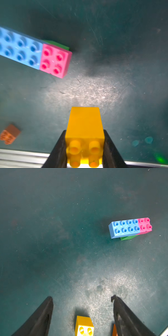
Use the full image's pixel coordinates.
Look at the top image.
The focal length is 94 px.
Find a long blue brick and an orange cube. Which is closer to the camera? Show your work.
Long blue brick: pixel (15, 46), depth: about 11.5 cm
Orange cube: pixel (9, 133), depth: about 23.1 cm
Depths: 11.5 < 23.1
Answer: long blue brick
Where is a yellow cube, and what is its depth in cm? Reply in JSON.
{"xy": [85, 123], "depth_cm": 8.9}
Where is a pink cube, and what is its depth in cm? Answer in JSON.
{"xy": [55, 61], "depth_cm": 11.6}
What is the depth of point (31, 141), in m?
0.255
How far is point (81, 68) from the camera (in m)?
0.175
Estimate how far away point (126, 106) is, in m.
0.185
